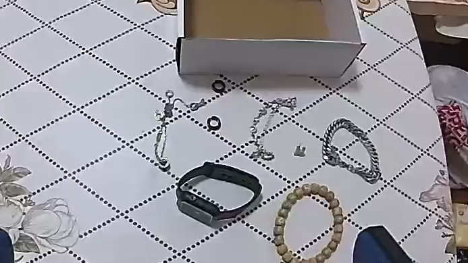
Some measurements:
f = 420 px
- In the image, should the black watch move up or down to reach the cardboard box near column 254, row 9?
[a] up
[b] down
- a
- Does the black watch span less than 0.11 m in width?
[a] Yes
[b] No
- a
